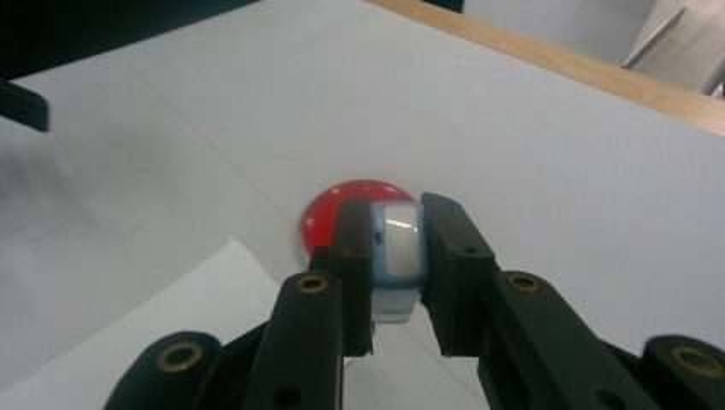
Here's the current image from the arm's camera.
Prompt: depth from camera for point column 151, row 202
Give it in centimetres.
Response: 26.6

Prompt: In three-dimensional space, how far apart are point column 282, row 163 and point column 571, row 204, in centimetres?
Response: 21.0

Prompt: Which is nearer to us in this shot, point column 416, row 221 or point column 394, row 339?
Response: point column 416, row 221

